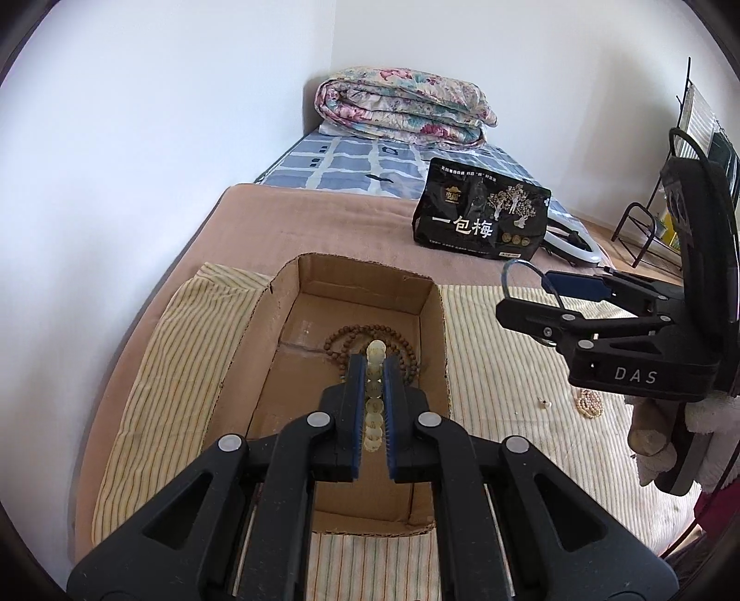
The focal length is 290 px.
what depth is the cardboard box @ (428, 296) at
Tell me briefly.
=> About 12.8 inches.
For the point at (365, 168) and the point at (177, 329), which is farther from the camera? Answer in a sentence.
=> The point at (365, 168) is further away.
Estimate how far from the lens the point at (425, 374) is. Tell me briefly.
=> 10.7 inches.
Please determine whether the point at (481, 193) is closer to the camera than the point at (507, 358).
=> No.
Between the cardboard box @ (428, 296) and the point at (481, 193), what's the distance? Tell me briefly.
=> Around 9.0 inches.
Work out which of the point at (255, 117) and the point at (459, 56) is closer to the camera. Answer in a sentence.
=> The closer one is the point at (255, 117).
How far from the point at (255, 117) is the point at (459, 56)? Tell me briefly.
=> 49.2 inches
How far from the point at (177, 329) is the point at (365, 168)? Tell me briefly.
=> Best guess: 26.1 inches.
